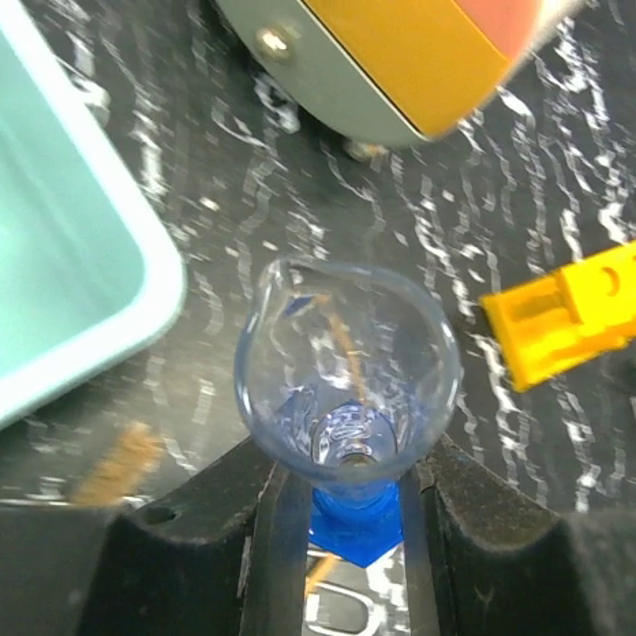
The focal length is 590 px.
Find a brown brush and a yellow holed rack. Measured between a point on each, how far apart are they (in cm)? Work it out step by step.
Brown brush: pixel (116, 477), depth ≈ 32.9 cm
Yellow holed rack: pixel (610, 292), depth ≈ 40.8 cm
Gap in the image plane ≈ 32.8 cm
Depth gap = 40.8 - 32.9 = 7.9 cm
Straight-line distance = sqrt(gap in the image plane^2 + depth gap^2) = sqrt(32.8^2 + 7.9^2) = 33.7 cm
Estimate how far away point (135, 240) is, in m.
0.235
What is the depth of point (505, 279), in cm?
48.2
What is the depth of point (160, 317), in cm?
23.3
